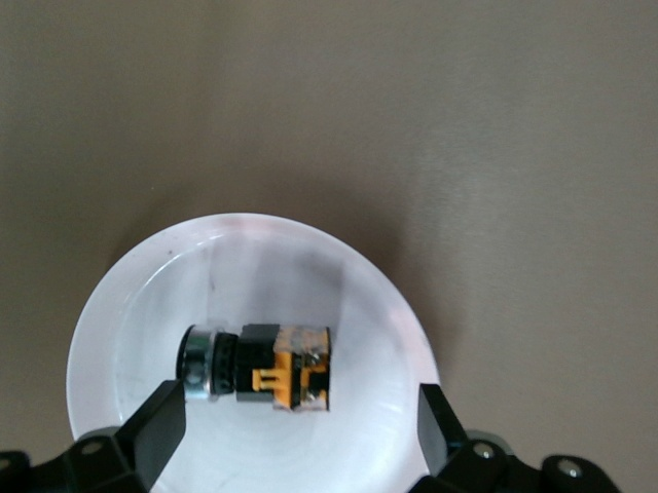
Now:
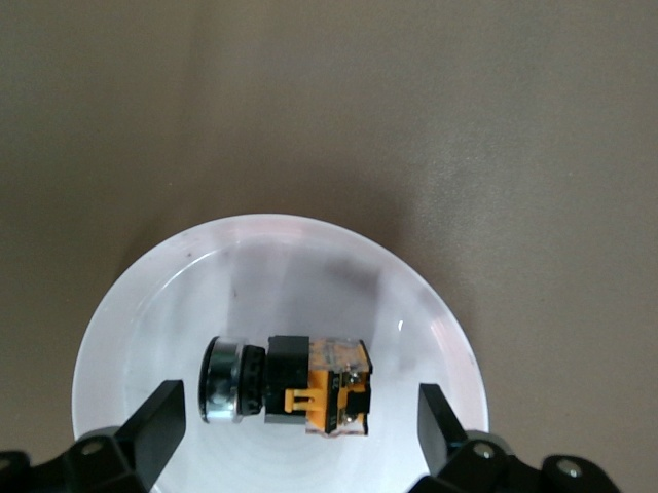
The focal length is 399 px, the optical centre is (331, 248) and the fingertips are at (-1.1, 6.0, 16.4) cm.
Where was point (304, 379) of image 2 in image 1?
[270, 361]
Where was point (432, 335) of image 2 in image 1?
[392, 322]
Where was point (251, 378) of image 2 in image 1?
[223, 361]
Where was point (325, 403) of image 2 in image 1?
[289, 382]
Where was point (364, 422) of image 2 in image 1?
[326, 399]
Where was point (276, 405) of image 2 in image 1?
[244, 384]
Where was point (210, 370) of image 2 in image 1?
[185, 354]
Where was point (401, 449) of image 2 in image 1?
[366, 426]
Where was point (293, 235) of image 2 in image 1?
[264, 232]
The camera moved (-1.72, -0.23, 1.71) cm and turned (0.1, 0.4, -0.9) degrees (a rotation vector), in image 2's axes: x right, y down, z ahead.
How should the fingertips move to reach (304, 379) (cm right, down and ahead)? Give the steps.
Match in image 1: (270, 361)
Lens distortion: small
Without the rotation = (270, 361) rotated by (-0.1, -0.4, 0.9) degrees = (265, 361)
Shift in x = 265 − 304 = -39 px
Pixels from centre = 265 − 331 = -66 px
Depth = (focal length × move right − pixels from centre × move ahead) / shift = (399 × (-1.72) − (-66) × 1.71) / (-39) = (-686.28 − (-112.86)) / (-39) = -573.42 / (-39) = 14.7 cm
Right of the camera = (x − centre x) × depth / focal length = (304 − 331) × 14.7 / 399 = -1.0 cm
Down from the camera = (y − centre y) × depth / focal length = (379 − 248) × 14.7 / 399 = 4.8 cm
Offset = (right, down, depth) − fingertips = (-1.0, 4.8, 14.7) − (-1.1, 6.0, 16.4) = (0.1, -1.2, -1.7) cm
Between the fingers? maybe
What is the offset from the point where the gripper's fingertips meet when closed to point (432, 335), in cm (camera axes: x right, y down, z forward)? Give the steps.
Match in image 1: (392, 322)
Lens distortion: small
Without the rotation = (392, 322) rotated by (-0.1, -0.4, 0.9) degrees = (388, 324)
Shift in x = 388 − 432 = -44 px
Pixels from centre = 388 − 331 = 57 px
Depth = (focal length × move right − pixels from centre × move ahead) / shift = (399 × (-1.72) − 57 × 1.71) / (-44) = (-686.28 − 97.47) / (-44) = -783.75 / (-44) = 17.8 cm
Right of the camera = (x − centre x) × depth / focal length = (432 − 331) × 17.8 / 399 = 4.5 cm
Down from the camera = (y − centre y) × depth / focal length = (335 − 248) × 17.8 / 399 = 3.9 cm
Offset = (right, down, depth) − fingertips = (4.5, 3.9, 17.8) − (-1.1, 6.0, 16.4) = (5.6, -2.1, 1.4) cm
Between the fingers? no
